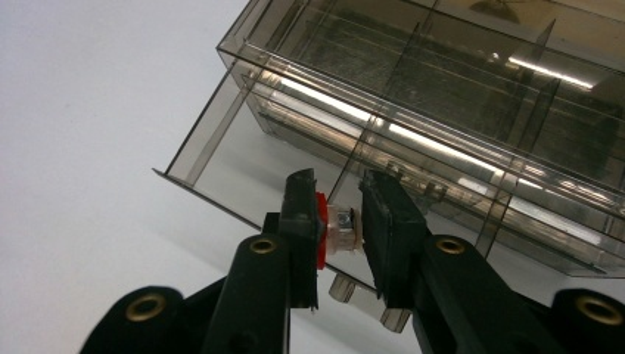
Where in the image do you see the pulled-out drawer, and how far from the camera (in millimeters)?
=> (243, 158), 251 millimetres
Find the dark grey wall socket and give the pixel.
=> This photo doesn't show any dark grey wall socket.
